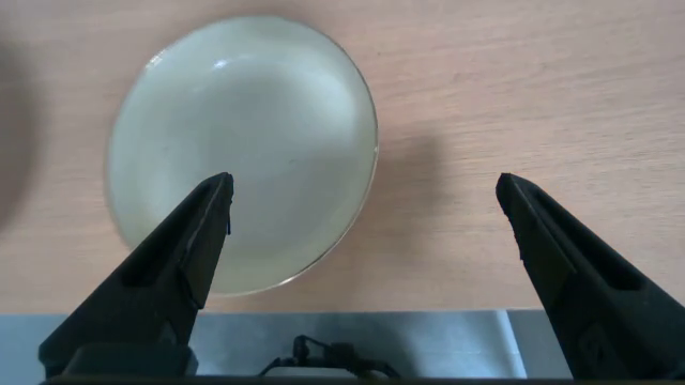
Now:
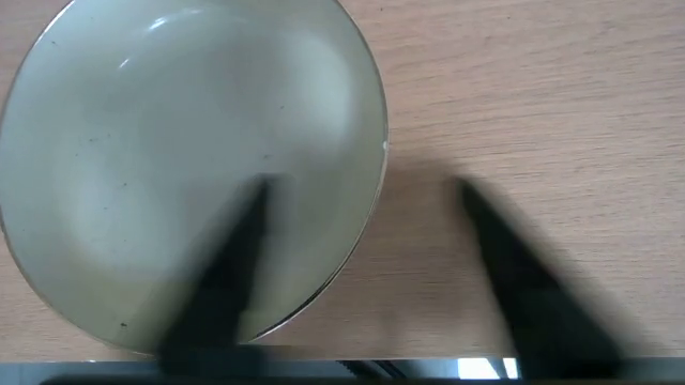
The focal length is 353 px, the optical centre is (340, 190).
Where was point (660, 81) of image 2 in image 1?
[581, 107]
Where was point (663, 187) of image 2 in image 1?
[582, 182]
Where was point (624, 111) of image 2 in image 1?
[555, 128]
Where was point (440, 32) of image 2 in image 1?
[422, 71]
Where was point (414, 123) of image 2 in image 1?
[402, 136]
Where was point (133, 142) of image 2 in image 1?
[194, 150]
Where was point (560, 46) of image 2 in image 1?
[510, 81]
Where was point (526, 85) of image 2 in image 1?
[484, 109]
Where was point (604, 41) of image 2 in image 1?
[541, 77]
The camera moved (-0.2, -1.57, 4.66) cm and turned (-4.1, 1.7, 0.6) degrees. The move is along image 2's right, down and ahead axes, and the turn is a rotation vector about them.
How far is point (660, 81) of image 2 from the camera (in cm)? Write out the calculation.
Match in image 1: (581, 107)
Lens distortion: small
With the camera's turn undone = (581, 107) rotated by (4.1, -1.7, -0.6) degrees = (569, 79)
Shift in x = 569 - 660 = -91 px
Pixels from centre = 569 - 340 = 229 px
Depth = (focal length × move right - pixels from centre × move ahead) / shift = (353 × (-0.2) - 229 × 4.66) / (-91) = (-70.6 - 1067.14) / (-91) = -1137.74 / (-91) = 12.5 cm
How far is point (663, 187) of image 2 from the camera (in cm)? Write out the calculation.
Match in image 1: (582, 182)
Lens distortion: small
With the camera's turn undone = (582, 182) rotated by (4.1, -1.7, -0.6) degrees = (568, 155)
Shift in x = 568 - 663 = -95 px
Pixels from centre = 568 - 340 = 228 px
Depth = (focal length × move right - pixels from centre × move ahead) / shift = (353 × (-0.2) - 228 × 4.66) / (-95) = (-70.6 - 1062.48) / (-95) = -1133.08 / (-95) = 11.9 cm
